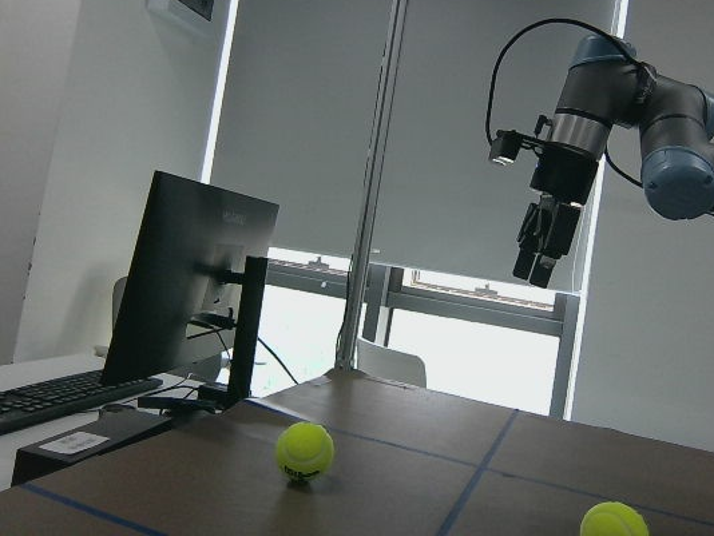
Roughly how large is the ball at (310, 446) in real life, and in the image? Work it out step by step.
Real size: about 6.4 cm
Edges: (279, 463), (330, 437)
Size in pixels = sqrt((330 - 279)^2 + (463 - 437)^2) = 57 px
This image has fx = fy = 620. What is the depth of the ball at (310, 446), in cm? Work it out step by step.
Distance = focal length * real size / size in pixels = 620 * 6.4 / 57 = 69.6 cm
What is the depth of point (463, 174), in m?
2.581
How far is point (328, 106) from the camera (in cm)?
277.0
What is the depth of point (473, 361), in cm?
271.5
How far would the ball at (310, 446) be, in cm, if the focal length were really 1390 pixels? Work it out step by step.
Distance = focal length * real size / size in pixels = 1390 * 6.4 / 57 = 156.1 cm
